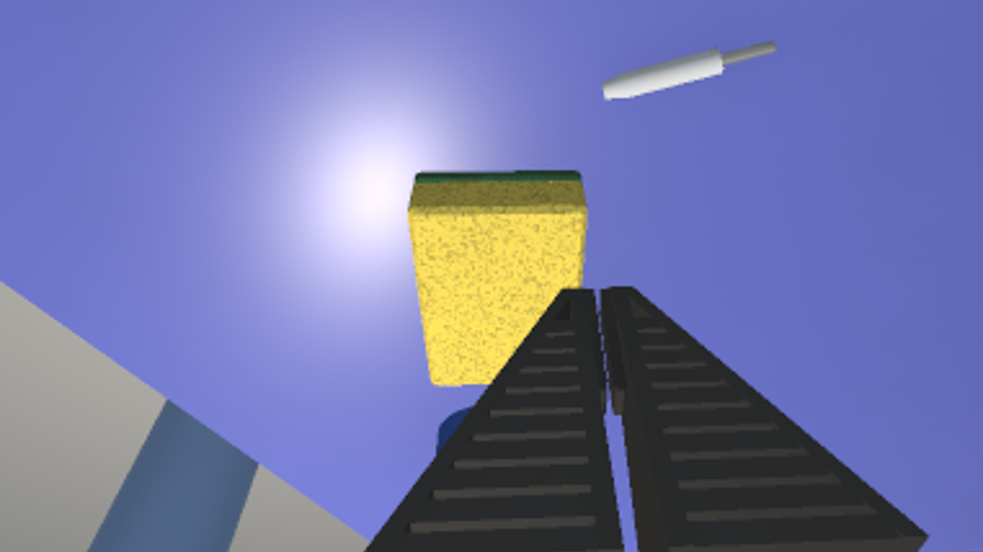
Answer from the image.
What's the horizontal offset of the plug located at <679, 70> from the tool tip in this view? A rough figure will do.
Answer:
The left/right gap between the gripper fingers and the plug located at <679, 70> measures 0.04 m to the right.
Determine if the surface at <973, 297> is positioned left of the end effector. Answer yes or no.
Answer:
no
Sideways, where's the sponge located at <491, 261> compared to the fingertips? A rough figure will do.
Answer:
Measured left/right from the fingertips, the sponge located at <491, 261> sits 0.03 m to the left.
How far left or right should I steer the arm to line up with the surface at <55, 19>? A rough figure will do.
Answer:
In the left-right direction, the surface at <55, 19> is displaced from the claw by 0.15 m to the left.
Is the surface at <251, 336> less than 0.4 m from where the fingers end? Answer yes or no.
Answer:
yes
